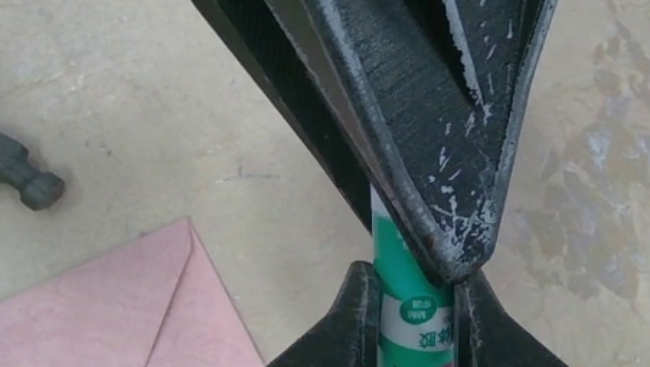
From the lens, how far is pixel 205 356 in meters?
0.297

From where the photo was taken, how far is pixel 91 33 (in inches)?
12.83

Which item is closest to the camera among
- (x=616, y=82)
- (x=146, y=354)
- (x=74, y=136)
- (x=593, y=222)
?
(x=146, y=354)

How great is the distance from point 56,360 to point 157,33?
0.527 feet

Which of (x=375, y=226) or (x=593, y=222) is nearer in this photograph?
(x=375, y=226)

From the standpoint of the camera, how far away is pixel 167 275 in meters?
0.302

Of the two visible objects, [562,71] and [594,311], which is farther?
[562,71]

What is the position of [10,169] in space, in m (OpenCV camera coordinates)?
(-0.133, -0.006, 0.293)

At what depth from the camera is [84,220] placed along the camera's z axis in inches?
12.02

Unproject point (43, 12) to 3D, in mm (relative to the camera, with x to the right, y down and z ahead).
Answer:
(-132, -81, 325)

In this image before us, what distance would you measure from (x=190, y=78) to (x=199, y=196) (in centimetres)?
6.0

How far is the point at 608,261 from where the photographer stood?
0.338m

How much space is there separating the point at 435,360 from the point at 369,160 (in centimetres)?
5.2

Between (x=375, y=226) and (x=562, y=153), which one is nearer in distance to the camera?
(x=375, y=226)

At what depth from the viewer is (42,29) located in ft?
1.060

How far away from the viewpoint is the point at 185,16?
1.099 feet

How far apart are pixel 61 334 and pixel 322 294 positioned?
11.5 cm

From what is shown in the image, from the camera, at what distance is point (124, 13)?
331 mm

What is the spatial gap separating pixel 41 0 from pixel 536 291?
0.289m

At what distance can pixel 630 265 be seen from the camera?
339mm

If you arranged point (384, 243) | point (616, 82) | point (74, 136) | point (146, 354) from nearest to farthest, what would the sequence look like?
point (384, 243), point (146, 354), point (74, 136), point (616, 82)

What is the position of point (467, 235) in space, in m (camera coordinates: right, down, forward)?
(0.029, 0.010, 0.123)

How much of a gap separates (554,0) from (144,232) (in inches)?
9.38
